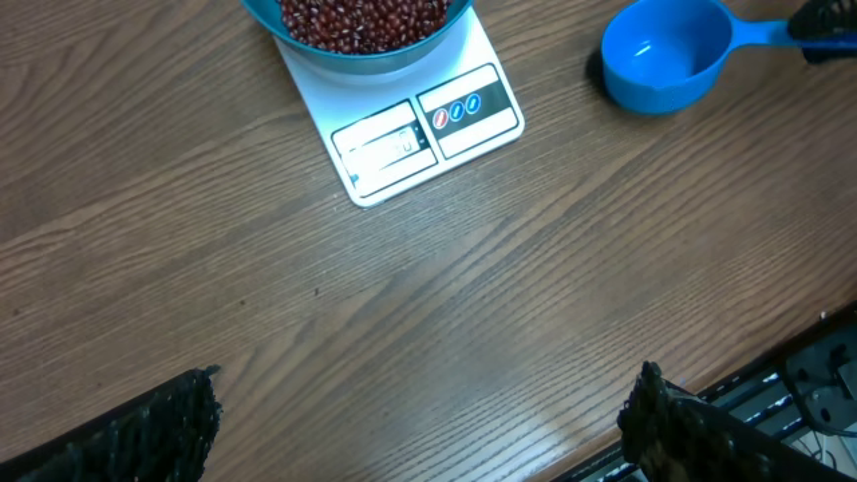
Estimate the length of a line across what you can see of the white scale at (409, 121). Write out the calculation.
Physical size: about 15.1 cm
Edges: (317, 127), (491, 46)
Apparent size = sqrt((491 - 317)^2 + (127 - 46)^2) = 192 px
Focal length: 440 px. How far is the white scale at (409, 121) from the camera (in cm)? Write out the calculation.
Distance from the camera = focal length * physical size / apparent size = 440 * 15.1 / 192 = 34.6 cm
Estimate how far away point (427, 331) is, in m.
0.35
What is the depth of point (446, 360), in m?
0.35
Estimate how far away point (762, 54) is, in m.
0.38
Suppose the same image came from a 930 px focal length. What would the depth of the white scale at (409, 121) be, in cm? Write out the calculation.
Distance from the camera = focal length * physical size / apparent size = 930 * 15.1 / 192 = 73.1 cm
